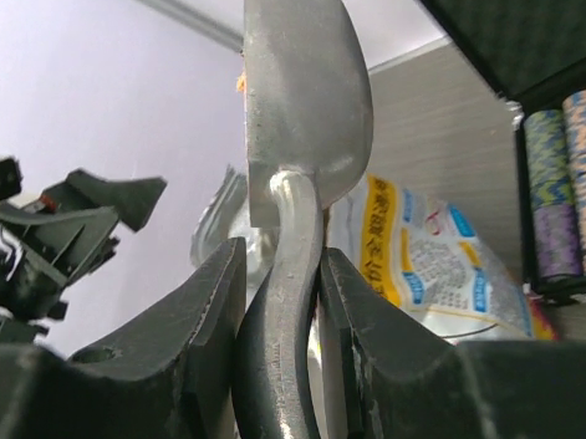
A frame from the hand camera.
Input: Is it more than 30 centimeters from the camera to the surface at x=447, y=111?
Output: yes
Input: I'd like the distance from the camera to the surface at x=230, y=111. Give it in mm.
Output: 1003 millimeters
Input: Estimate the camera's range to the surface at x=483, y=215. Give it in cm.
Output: 61.6 centimeters
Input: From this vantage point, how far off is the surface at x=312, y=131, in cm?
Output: 15.4 centimeters
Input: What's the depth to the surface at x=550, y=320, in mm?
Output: 505 millimeters
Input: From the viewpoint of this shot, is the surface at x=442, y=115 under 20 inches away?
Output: no
